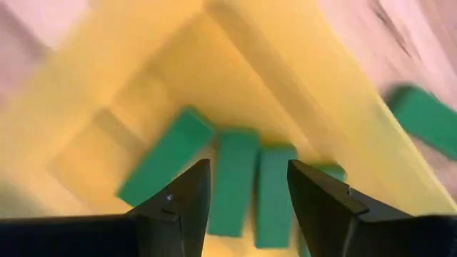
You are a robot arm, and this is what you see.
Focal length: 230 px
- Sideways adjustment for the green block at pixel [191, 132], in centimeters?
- 4 cm to the left
